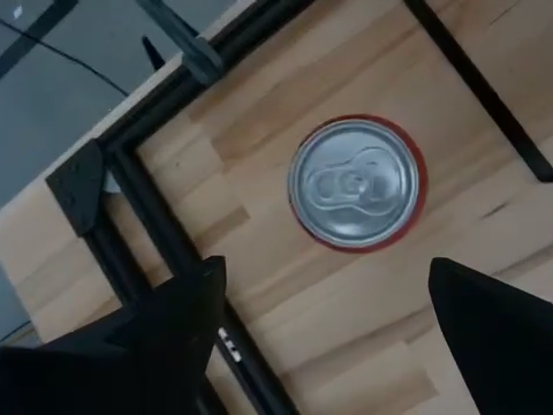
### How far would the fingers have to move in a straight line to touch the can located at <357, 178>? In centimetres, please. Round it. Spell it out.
six centimetres

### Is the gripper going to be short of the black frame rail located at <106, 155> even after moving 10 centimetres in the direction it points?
yes

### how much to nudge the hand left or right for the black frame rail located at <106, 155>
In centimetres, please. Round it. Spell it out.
left: seventeen centimetres

